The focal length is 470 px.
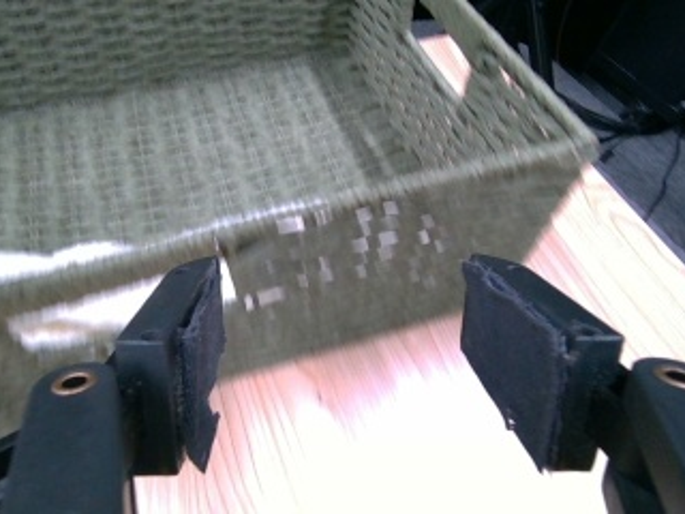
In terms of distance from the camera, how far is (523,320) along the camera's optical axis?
0.082m

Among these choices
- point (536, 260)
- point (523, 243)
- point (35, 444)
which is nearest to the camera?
point (35, 444)

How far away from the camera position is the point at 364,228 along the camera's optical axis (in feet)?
0.559

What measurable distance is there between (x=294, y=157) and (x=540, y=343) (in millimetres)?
282

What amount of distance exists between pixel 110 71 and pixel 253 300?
10.61 inches

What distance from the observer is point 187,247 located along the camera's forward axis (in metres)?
0.146

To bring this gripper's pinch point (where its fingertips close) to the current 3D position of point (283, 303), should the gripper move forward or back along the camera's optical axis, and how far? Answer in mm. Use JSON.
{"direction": "forward", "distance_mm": 82}

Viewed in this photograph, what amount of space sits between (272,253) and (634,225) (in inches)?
10.65

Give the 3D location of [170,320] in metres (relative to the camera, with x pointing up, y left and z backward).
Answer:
(-0.010, 0.028, -0.072)

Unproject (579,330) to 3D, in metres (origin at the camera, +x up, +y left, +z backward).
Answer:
(-0.011, -0.035, -0.073)

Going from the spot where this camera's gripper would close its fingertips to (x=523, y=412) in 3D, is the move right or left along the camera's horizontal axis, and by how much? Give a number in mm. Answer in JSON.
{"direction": "right", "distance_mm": 32}

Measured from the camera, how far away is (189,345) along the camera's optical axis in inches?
2.81

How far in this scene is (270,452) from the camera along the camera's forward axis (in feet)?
0.737

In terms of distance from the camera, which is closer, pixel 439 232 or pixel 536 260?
pixel 439 232

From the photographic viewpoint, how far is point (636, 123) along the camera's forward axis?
1.356m

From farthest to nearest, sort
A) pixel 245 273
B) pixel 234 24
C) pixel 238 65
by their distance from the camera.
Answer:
1. pixel 238 65
2. pixel 234 24
3. pixel 245 273

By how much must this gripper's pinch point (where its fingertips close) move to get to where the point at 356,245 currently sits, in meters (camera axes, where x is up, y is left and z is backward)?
(0.013, -0.006, -0.064)

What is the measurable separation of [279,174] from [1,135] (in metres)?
0.215

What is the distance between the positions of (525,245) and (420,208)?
8.1 cm

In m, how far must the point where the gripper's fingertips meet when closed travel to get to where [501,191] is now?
0.104

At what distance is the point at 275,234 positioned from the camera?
0.156m

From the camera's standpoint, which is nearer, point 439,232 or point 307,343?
point 439,232

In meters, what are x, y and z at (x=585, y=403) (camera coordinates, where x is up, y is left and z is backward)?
(-0.023, -0.037, -0.075)

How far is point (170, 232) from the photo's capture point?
292 millimetres

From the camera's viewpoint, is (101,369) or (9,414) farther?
(9,414)

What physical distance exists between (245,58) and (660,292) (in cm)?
34.0

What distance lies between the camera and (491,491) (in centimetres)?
22.5
